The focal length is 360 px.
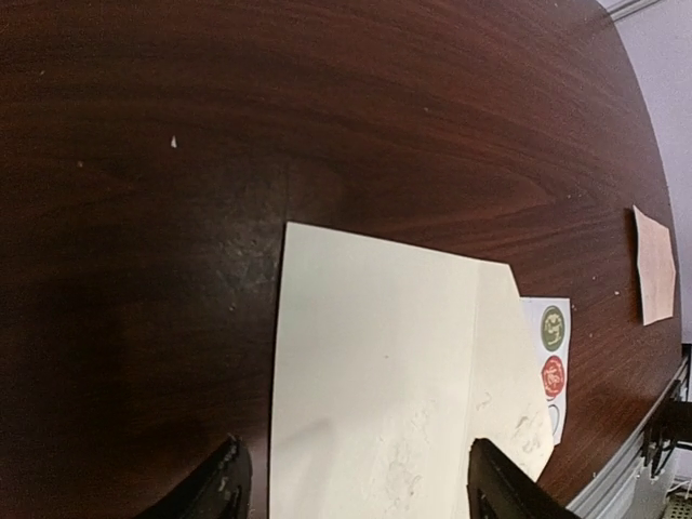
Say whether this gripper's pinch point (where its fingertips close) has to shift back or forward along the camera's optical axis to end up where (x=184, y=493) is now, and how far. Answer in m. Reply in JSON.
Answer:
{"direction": "back", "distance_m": 0.031}

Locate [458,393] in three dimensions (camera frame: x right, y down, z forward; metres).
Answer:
(0.055, 0.065, 0.181)

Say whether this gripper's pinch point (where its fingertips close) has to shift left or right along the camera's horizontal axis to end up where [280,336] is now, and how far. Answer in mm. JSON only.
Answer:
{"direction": "left", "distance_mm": 31}

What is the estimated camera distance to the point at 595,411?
266mm

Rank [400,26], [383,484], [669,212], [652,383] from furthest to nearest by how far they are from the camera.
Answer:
[669,212]
[652,383]
[400,26]
[383,484]

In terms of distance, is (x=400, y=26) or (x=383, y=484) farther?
(x=400, y=26)

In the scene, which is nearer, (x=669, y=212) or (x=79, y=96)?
(x=79, y=96)

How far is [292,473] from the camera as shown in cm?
13.6

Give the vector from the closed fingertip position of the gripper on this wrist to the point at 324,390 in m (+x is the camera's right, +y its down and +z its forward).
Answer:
(-0.014, -0.002, 0.054)

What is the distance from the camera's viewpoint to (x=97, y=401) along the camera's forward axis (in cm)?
10.4

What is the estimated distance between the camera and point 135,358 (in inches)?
4.45

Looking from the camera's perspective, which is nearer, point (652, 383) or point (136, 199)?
point (136, 199)

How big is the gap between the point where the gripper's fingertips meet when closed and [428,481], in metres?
0.102

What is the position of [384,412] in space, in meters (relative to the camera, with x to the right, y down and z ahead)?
(0.013, 0.066, 0.159)

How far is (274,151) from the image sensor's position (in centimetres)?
14.5

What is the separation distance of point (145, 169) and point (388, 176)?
110 millimetres

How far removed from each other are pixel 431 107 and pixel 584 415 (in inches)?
10.80

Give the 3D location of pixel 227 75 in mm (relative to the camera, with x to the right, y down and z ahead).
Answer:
(-56, -85, 137)

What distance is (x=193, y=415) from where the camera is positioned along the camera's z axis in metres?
0.121

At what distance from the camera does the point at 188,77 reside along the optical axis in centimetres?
12.8

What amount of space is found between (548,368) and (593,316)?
0.085 metres

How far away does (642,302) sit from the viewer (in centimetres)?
33.2

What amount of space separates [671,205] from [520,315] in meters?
0.559

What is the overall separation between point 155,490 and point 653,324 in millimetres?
535

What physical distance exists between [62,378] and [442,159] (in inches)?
8.12

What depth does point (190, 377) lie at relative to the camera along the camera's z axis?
12.2 centimetres

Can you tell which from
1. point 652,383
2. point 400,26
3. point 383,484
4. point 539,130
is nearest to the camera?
point 383,484
